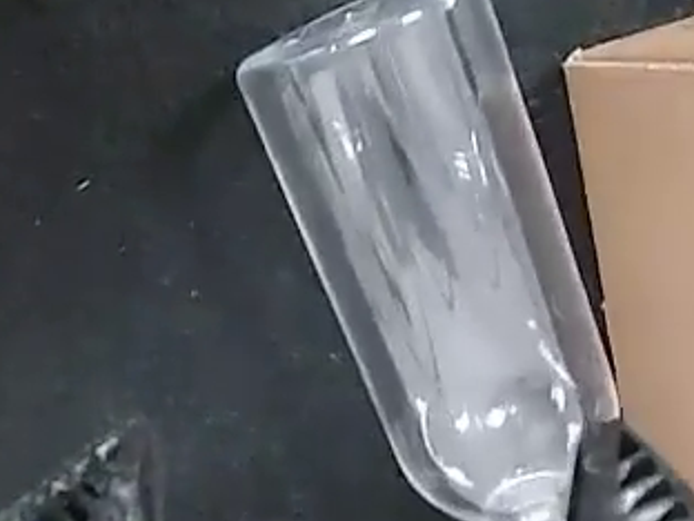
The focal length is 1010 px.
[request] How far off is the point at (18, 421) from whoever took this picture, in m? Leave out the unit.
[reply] 0.187
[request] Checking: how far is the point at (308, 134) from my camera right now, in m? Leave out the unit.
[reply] 0.168
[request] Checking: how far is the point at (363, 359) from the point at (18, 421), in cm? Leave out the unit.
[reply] 6.8
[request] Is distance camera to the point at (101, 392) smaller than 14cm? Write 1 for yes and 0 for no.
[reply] 0
